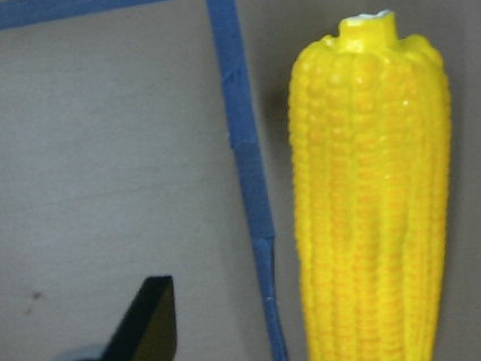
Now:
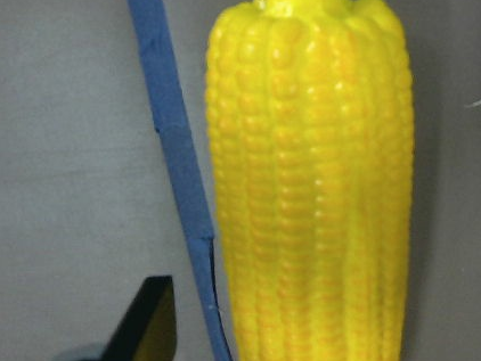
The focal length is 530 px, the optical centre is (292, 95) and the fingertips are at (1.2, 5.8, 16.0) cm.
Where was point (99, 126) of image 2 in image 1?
[184, 145]
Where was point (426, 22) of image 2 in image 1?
[450, 54]
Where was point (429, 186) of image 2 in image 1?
[457, 184]
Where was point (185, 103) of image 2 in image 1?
[255, 123]
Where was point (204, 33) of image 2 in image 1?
[276, 67]
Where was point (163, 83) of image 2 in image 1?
[239, 108]
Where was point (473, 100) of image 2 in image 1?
out of view
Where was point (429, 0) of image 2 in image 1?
[451, 37]
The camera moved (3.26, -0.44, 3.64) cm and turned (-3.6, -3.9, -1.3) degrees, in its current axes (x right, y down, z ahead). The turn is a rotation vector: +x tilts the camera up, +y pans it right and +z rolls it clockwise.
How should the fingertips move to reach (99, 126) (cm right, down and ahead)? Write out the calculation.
In image 1: (184, 145)
Lens distortion: small
Without the rotation = (184, 145) rotated by (3.6, 3.9, 1.3) degrees = (221, 109)
Disparity in x = 221 − 99 = 122 px
Pixels from centre = 221 − 292 = -71 px
Depth = (focal length × move right − pixels from centre × move ahead) / disparity = (530 × 3.26 − (-71) × 3.64) / 122 = (1727.8 − (-258.44)) / 122 = 1986.24 / 122 = 16.3 cm
Right of the camera = (x − centre x) × depth / focal length = (99 − 292) × 16.3 / 530 = -5.9 cm
Down from the camera = (y − centre y) × depth / focal length = (126 − 95) × 16.3 / 530 = 1.0 cm
From the fingertips = (right, down, depth) − fingertips = (-5.9, 1.0, 16.3) − (1.2, 5.8, 16.0) = (-7.1, -4.8, 0.3) cm
Between the fingers? no
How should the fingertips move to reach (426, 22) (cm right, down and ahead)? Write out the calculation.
In image 1: (450, 54)
Lens distortion: small
Without the rotation = (450, 54) rotated by (3.6, 3.9, 1.3) degrees = (493, 23)
Disparity in x = 493 − 426 = 67 px
Pixels from centre = 493 − 292 = 201 px
Depth = (focal length × move right − pixels from centre × move ahead) / disparity = (530 × 3.26 − 201 × 3.64) / 67 = (1727.8 − 731.64) / 67 = 996.16 / 67 = 14.9 cm
Right of the camera = (x − centre x) × depth / focal length = (426 − 292) × 14.9 / 530 = 3.8 cm
Down from the camera = (y − centre y) × depth / focal length = (22 − 95) × 14.9 / 530 = -2.1 cm
From the fingertips = (right, down, depth) − fingertips = (3.8, -2.1, 14.9) − (1.2, 5.8, 16.0) = (2.6, -7.9, -1.1) cm
Between the fingers? no
